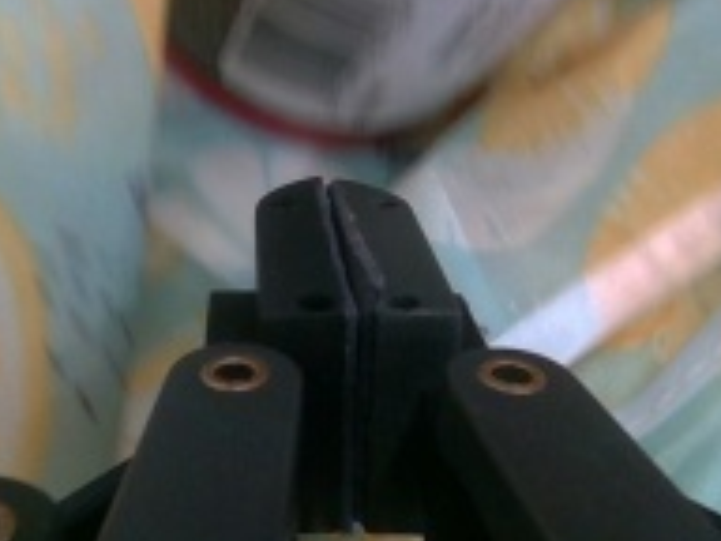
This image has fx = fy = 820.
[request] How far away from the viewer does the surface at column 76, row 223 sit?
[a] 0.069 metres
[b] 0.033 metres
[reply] [a]
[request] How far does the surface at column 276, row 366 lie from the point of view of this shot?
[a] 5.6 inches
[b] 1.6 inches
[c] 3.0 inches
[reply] [c]
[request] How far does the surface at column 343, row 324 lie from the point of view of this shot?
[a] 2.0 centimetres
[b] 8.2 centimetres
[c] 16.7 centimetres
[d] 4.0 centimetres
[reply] [b]
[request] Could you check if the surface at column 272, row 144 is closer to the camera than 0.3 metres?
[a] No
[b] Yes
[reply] [b]
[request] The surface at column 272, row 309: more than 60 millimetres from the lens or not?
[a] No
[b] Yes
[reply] [b]
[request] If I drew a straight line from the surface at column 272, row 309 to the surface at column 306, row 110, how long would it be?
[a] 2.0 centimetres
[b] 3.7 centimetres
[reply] [b]
